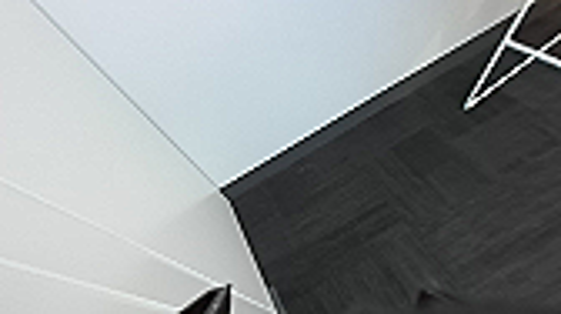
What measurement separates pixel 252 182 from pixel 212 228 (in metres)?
0.448

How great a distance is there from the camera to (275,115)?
3.630ft

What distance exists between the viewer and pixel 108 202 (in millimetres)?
471

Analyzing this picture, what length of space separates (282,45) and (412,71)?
2.052ft

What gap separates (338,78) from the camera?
3.619 feet

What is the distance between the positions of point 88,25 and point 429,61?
4.013ft

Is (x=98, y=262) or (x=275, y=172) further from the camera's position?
(x=275, y=172)

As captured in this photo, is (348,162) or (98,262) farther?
(348,162)

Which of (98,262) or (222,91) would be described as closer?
(98,262)

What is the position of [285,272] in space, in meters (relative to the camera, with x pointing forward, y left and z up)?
(1.048, -0.047, -0.405)

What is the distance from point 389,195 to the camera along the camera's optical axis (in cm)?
107.9

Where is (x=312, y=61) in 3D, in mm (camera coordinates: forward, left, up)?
(1014, -138, 341)

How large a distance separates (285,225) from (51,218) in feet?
2.900

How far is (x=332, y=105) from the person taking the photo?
1.177 metres

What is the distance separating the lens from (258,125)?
43.56 inches

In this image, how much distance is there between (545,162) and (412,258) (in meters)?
0.557

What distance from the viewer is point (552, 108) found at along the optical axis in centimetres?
105.0

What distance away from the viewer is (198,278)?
0.605 meters

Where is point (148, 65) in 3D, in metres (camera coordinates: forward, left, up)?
(0.823, 0.351, 0.268)

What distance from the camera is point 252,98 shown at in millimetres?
1021

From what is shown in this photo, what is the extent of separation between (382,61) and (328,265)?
79.1 centimetres

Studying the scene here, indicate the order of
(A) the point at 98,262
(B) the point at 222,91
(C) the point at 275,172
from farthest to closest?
(C) the point at 275,172, (B) the point at 222,91, (A) the point at 98,262

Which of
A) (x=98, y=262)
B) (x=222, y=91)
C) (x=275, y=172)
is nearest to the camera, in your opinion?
(x=98, y=262)
